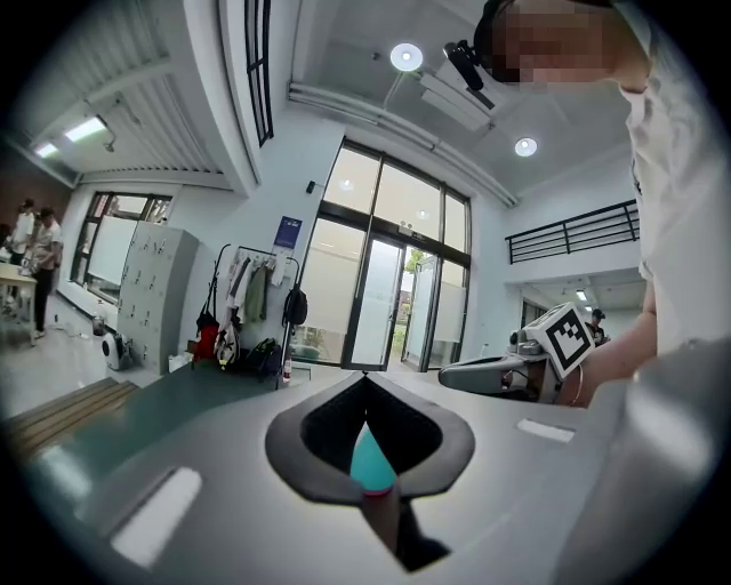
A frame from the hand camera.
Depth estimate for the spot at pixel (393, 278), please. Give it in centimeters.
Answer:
302.3
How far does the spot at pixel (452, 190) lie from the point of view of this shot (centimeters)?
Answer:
371.5
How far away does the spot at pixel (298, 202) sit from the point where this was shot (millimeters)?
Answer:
2243
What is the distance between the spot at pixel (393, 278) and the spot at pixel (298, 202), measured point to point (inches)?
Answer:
76.9
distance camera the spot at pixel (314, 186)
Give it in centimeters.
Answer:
233.4
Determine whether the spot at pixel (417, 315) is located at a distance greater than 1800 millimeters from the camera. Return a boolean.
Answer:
true
